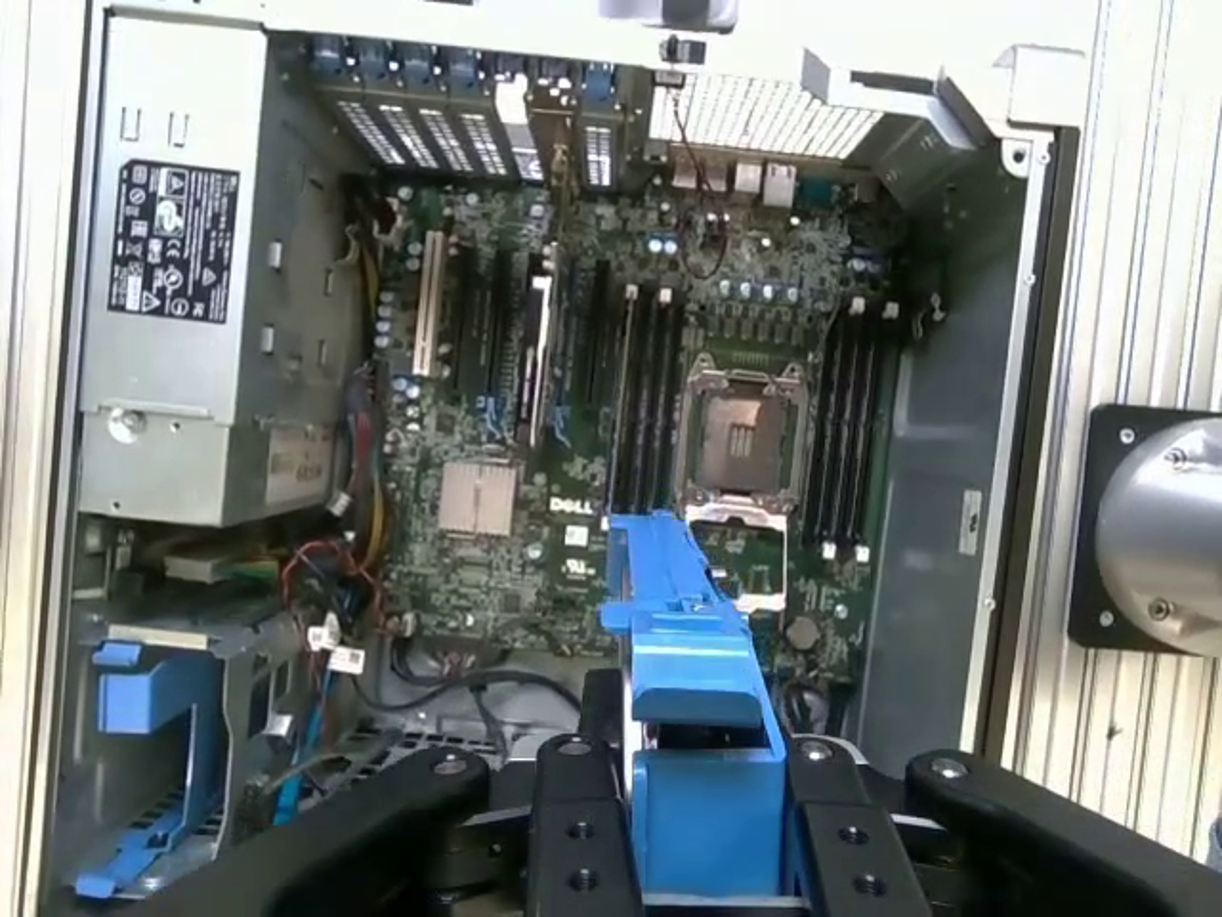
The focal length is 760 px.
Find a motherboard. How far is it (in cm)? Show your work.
Pixel: (631, 383)
Endpoints: (385, 392), (881, 434)
Size in the image = √((881 - 385)² + (434 - 392)²) = 498 px
Real size ≈ 30.9 cm
Distance = focal length × real size / size in the image = 760 × 30.9 / 498 = 47.2 cm
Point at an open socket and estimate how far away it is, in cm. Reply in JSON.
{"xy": [741, 430], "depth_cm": 47.0}
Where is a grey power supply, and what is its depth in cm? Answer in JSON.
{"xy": [182, 287], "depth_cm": 32.0}
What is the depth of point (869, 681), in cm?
47.0
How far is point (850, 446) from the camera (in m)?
0.472
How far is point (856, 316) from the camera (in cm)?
46.6
